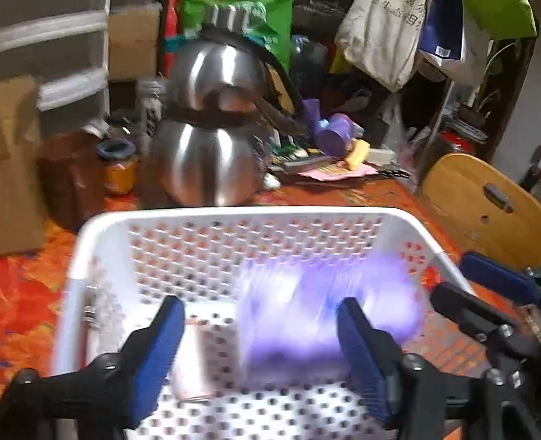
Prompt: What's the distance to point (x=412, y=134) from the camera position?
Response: 836 mm.

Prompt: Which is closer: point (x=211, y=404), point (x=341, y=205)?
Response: Point (x=211, y=404).

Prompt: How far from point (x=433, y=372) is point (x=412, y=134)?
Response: 920 mm.

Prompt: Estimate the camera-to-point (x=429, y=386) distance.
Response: 62 mm.

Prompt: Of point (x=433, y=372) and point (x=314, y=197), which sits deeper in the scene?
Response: Point (x=314, y=197).

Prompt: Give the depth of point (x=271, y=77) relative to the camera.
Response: 344 mm.

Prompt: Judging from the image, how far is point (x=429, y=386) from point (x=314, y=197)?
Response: 464 mm.

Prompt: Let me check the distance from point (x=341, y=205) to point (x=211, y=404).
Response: 391 mm.

